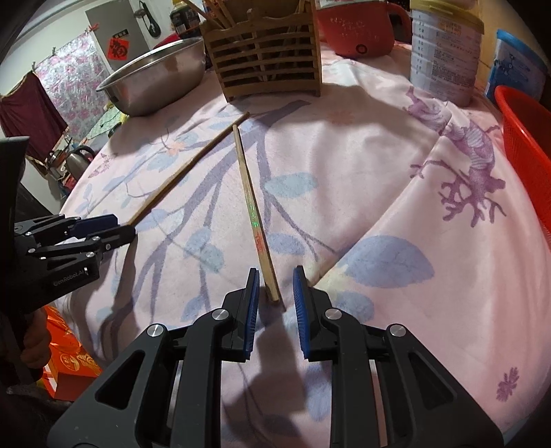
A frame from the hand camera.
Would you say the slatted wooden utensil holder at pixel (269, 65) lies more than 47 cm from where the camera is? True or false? false
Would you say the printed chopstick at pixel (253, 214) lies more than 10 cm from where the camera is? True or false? true
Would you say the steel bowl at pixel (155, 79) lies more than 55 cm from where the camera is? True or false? false
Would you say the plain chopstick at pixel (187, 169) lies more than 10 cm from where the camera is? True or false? true
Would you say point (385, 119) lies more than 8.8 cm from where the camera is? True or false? true
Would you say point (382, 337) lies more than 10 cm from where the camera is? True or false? false
